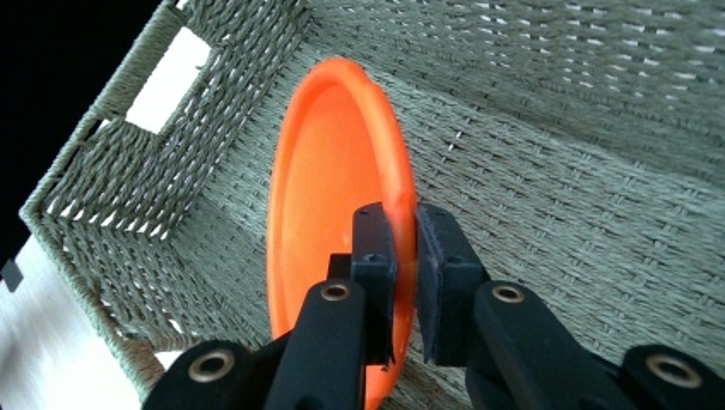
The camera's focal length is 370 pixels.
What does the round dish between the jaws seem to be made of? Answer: Plastic
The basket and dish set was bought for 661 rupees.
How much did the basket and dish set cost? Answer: 661 rupees
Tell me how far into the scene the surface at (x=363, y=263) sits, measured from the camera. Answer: About 0.077 meters
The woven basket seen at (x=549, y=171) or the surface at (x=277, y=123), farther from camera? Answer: The surface at (x=277, y=123)
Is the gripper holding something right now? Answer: Yes, it is
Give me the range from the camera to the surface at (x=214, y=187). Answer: About 0.336 meters
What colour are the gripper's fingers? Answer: Black
